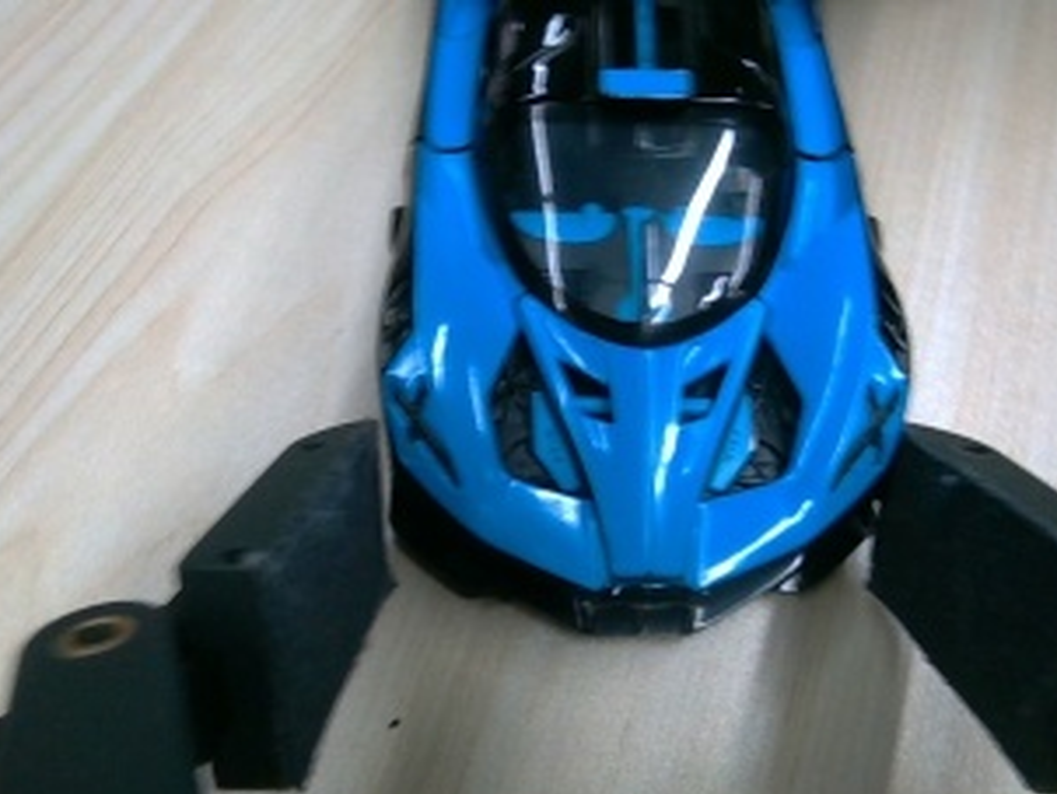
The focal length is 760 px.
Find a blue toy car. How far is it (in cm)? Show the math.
Pixel: (642, 344)
Opposite edges: (386, 316), (901, 316)
Size in the image = 901 - 386 = 515 px
Actual size ~ 6.6 cm
Depth = focal length * actual size / size in the image = 760 * 6.6 / 515 = 9.7 cm
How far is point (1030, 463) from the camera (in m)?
0.115
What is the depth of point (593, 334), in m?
0.096
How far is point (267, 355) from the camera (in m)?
0.120
